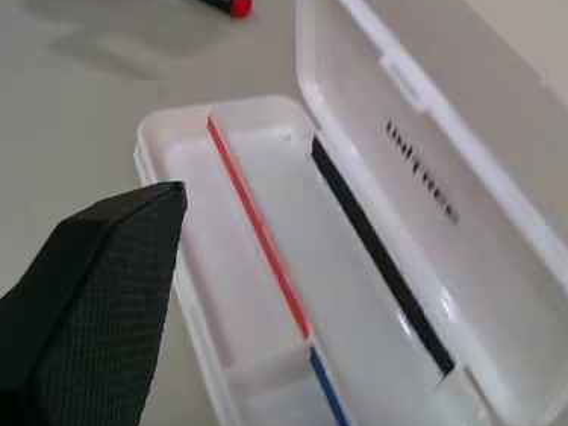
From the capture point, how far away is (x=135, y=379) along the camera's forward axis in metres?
0.083

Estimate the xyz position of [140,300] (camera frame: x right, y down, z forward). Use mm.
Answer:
(-19, 12, 85)

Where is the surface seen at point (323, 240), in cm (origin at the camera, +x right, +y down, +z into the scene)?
(1.8, 1.2, 26.5)

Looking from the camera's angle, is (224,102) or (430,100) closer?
(430,100)

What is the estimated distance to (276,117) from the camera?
30.6 centimetres

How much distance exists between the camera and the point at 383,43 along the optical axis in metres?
0.228

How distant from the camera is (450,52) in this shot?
1.309 ft

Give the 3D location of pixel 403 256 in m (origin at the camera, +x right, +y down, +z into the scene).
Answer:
(0.050, 0.018, 0.247)

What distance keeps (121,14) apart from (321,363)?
0.800 ft

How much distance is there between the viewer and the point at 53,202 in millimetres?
258

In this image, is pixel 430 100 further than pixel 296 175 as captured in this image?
No

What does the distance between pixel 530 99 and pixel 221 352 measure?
27.0 centimetres

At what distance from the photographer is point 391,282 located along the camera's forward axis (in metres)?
0.250

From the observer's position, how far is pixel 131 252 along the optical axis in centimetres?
8.2

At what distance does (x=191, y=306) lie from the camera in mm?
231

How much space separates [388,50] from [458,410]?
136 millimetres

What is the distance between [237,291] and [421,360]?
7.7 cm

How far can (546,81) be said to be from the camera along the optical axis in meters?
0.393

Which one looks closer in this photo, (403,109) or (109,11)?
(403,109)

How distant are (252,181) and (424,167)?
9.2 centimetres

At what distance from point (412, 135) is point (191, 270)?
10.2cm
